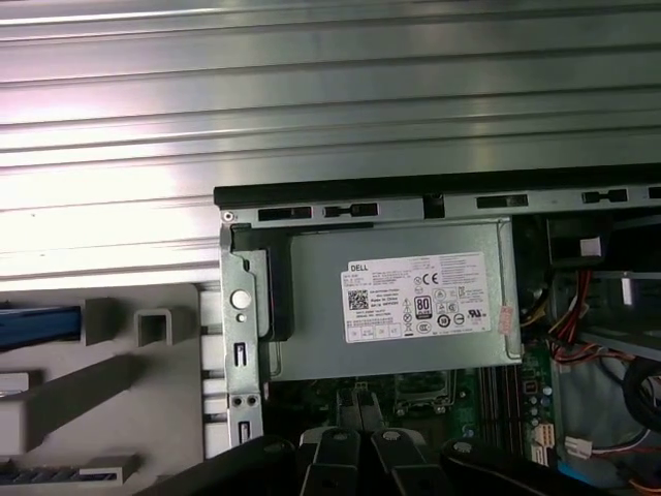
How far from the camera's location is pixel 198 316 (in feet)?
1.204

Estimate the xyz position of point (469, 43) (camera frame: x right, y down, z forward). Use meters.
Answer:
(0.132, -0.200, 0.386)

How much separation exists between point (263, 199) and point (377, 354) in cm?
9.9

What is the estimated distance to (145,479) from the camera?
35.6 cm

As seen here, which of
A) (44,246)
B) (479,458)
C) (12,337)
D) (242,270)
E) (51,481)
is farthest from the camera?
(44,246)

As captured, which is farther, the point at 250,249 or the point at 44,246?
the point at 44,246

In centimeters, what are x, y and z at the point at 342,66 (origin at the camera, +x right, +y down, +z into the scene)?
(1.1, -17.6, 38.3)

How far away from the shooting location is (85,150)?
1.232ft

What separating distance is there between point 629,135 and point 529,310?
21.8cm

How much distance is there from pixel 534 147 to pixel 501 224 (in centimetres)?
21.2

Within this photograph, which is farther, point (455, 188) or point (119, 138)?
point (119, 138)

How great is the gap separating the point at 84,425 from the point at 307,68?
0.381 metres

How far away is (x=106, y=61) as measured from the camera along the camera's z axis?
38.0 cm

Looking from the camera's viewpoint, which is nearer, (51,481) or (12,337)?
(12,337)

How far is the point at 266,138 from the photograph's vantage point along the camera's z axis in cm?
37.9

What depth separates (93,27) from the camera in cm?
38.1

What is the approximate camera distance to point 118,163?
375mm

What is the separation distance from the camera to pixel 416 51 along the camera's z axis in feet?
1.262

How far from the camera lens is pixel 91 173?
0.375 meters

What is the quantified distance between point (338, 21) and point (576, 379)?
40.0 centimetres

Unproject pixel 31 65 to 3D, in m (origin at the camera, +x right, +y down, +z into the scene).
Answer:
(-0.280, -0.176, 0.378)

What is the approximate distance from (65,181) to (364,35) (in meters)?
0.310

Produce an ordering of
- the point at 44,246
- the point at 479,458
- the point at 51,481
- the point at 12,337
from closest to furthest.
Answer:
the point at 479,458, the point at 12,337, the point at 51,481, the point at 44,246
